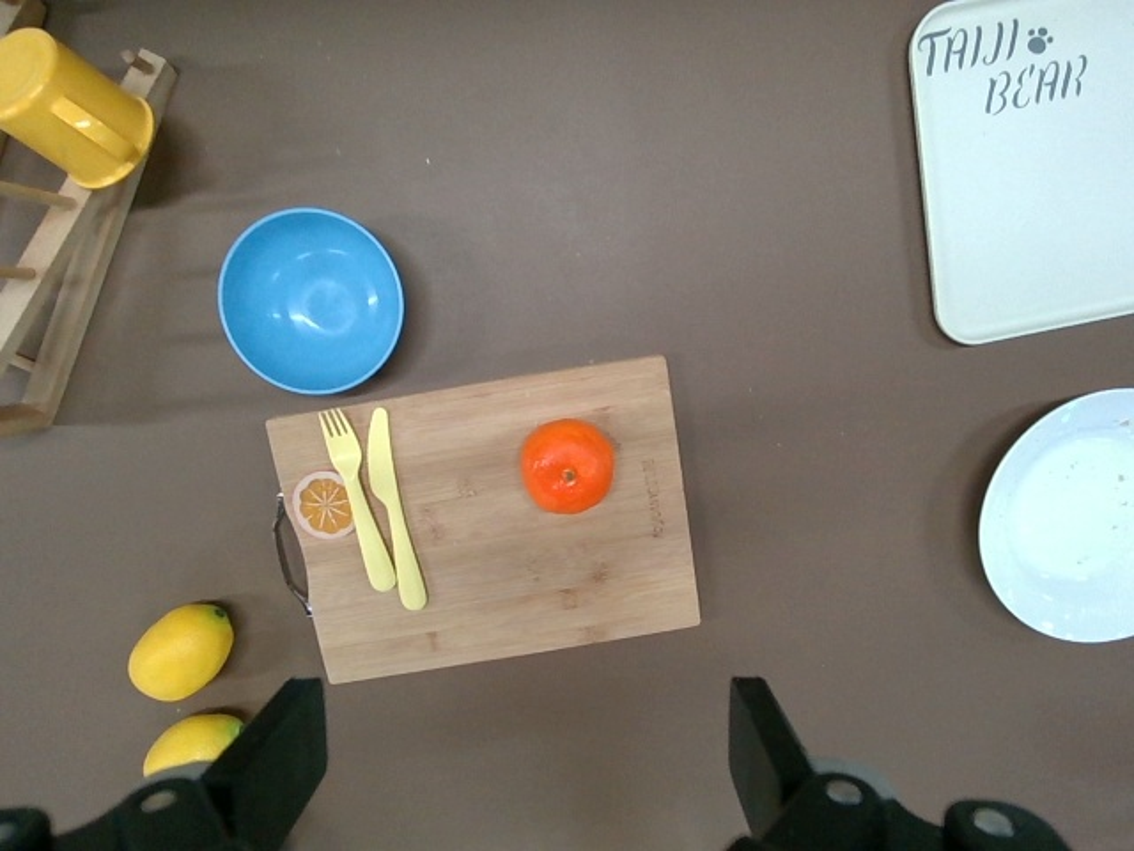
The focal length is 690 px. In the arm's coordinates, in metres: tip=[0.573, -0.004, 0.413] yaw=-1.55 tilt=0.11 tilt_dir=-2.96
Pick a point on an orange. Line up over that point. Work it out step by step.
Orange: at (564, 456)
Going straight down, the gripper lands at: (550, 410)
Error right in the picture ~ 0.010 m
Error up in the picture ~ -0.024 m
Picture right, in the arm's axes = (cos(yaw), sin(yaw)) = (cos(-1.55), sin(-1.55)) = (0.021, -1.000)
Picture up, in the arm's axes = (-sin(yaw), cos(yaw)) = (1.000, 0.021)
Move = error right * picture right + error up * picture up = 0.010 * (0.021, -1.000) + (-0.024) * (1.000, 0.021) = (-0.024, -0.011) m
New position = tip + move = (0.573, -0.004) + (-0.024, -0.011) = (0.549, -0.015) m
Length of the move = sqrt((-0.024)**2 + (-0.011)**2) = 0.026 m
Lined up already (within 0.02 m)? 0.026 >= 0.02, so no
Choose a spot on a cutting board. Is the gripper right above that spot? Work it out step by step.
Cutting board: at (521, 577)
Going straight down, the gripper lands at: (550, 410)
Error right in the picture ~ -0.028 m
Error up in the picture ~ -0.141 m
Picture right, in the arm's axes = (cos(yaw), sin(yaw)) = (cos(-1.55), sin(-1.55)) = (0.021, -1.000)
Picture up, in the arm's axes = (-sin(yaw), cos(yaw)) = (1.000, 0.021)
Move = error right * picture right + error up * picture up = -0.028 * (0.021, -1.000) + (-0.141) * (1.000, 0.021) = (-0.142, 0.025) m
New position = tip + move = (0.573, -0.004) + (-0.142, 0.025) = (0.431, 0.021) m
Length of the move = sqrt((-0.142)**2 + 0.025**2) = 0.144 m
Lined up (within 0.02 m)? 0.144 >= 0.02, so no
